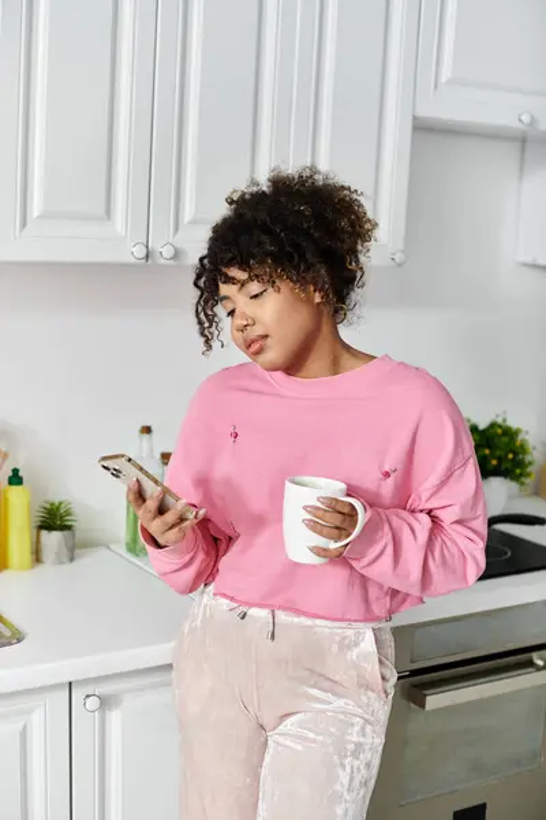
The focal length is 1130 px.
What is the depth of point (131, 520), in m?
2.371
